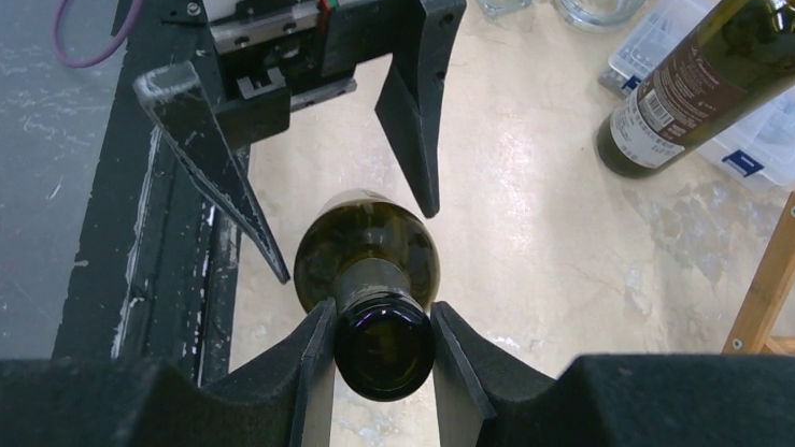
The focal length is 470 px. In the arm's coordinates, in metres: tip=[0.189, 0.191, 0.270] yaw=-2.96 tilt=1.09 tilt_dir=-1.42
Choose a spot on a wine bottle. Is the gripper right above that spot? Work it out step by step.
Wine bottle: at (765, 38)
Spot straight below the gripper: (384, 309)
Gap right in the image ≈ 0.241 m
Gap up in the image ≈ 0.172 m
Image right, in the arm's axes = (cos(yaw), sin(yaw)) = (cos(-2.96), sin(-2.96)) = (-0.984, -0.181)
Image up, in the arm's axes = (-sin(yaw), cos(yaw)) = (0.181, -0.984)
Move = gap right × image right + gap up × image up = 0.241 × (-0.984, -0.181) + 0.172 × (0.181, -0.984) = (-0.206, -0.213) m
New position = tip + move = (0.189, 0.191) + (-0.206, -0.213) = (-0.017, -0.022) m
Length of the move = √((-0.206)² + (-0.213)²) = 0.296 m
Lined up (within 0.02 m)? 0.296 ≥ 0.02, so no
